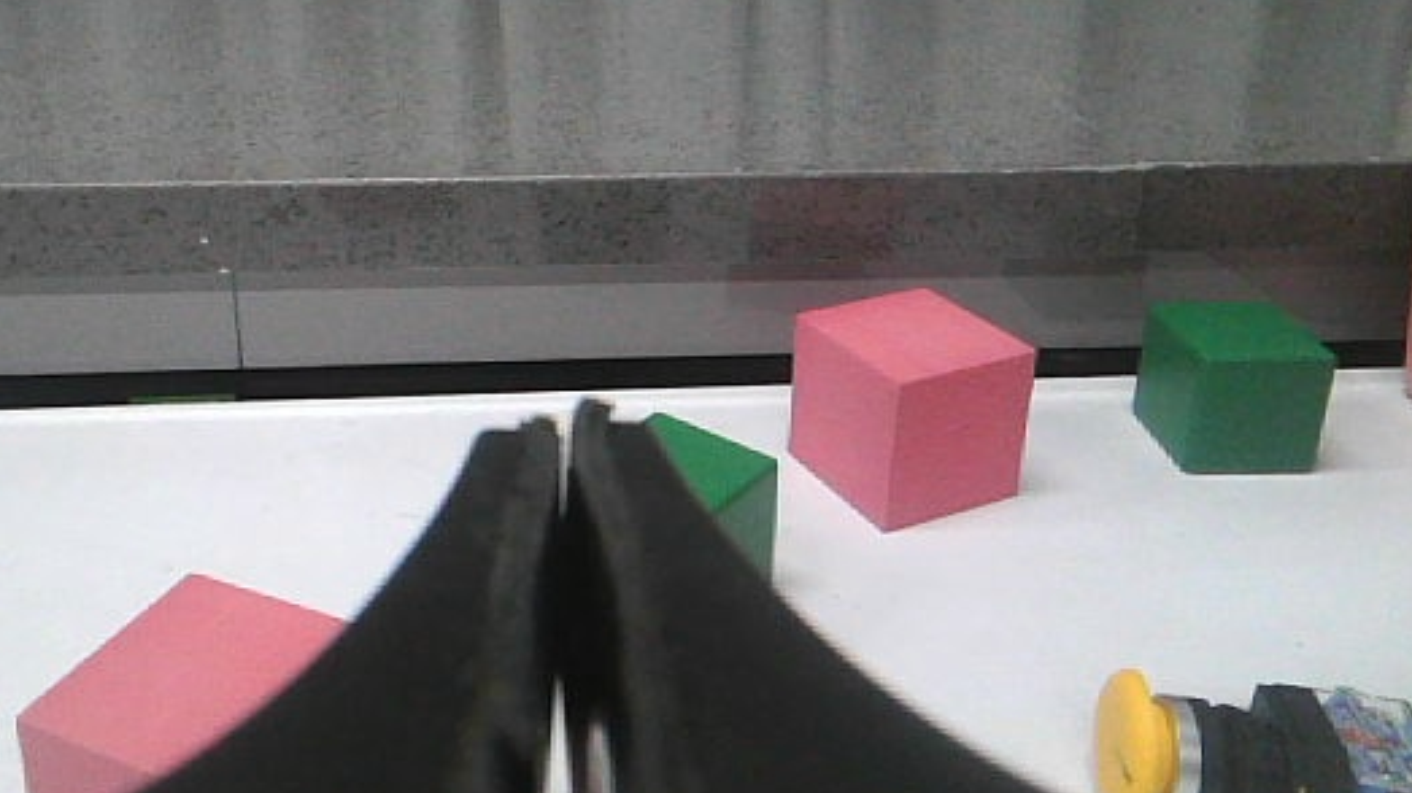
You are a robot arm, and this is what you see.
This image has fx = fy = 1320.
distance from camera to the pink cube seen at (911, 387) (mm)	451
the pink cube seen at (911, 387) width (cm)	8.4
